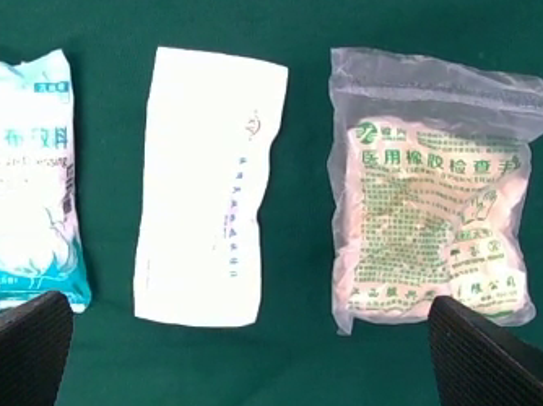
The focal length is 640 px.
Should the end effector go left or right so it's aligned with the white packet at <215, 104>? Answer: left
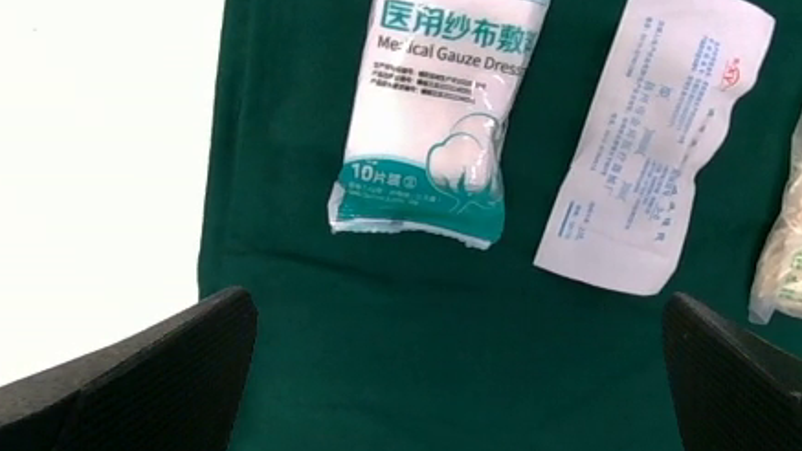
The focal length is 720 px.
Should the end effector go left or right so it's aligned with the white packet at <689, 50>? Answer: right
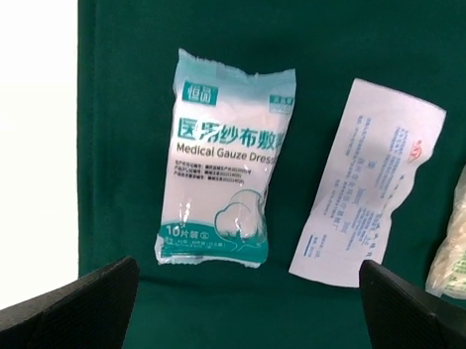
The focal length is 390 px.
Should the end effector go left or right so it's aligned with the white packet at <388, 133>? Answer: right
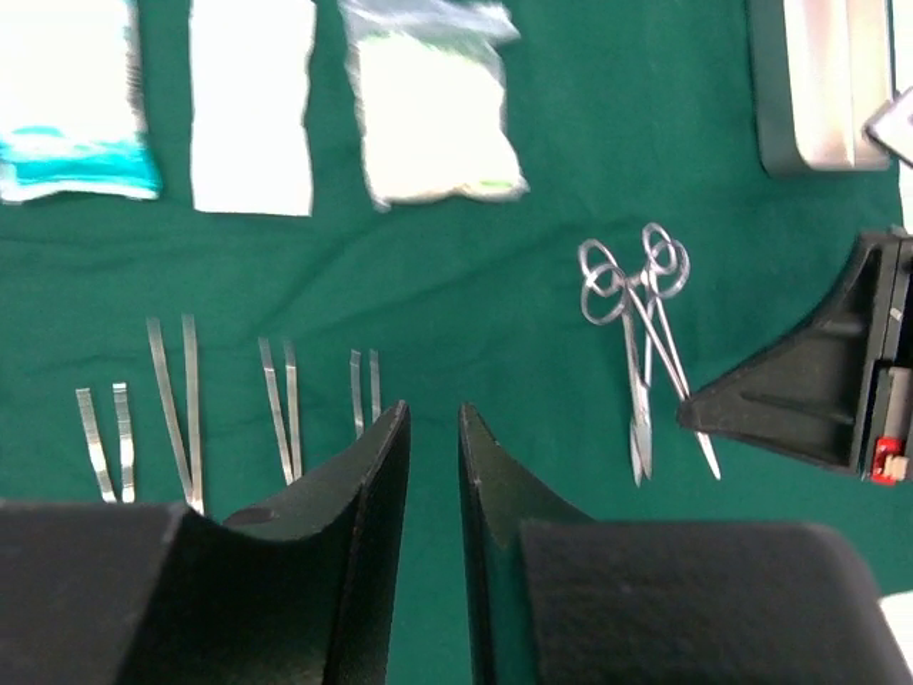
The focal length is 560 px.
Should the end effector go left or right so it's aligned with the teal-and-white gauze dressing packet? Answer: left
